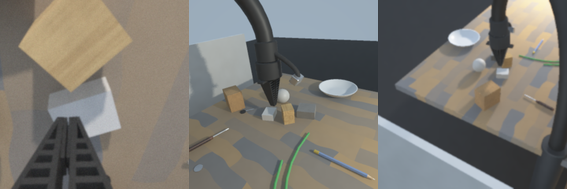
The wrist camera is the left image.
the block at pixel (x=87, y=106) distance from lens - 15.0cm
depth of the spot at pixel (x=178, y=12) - 14.5cm
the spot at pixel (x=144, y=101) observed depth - 18.4cm
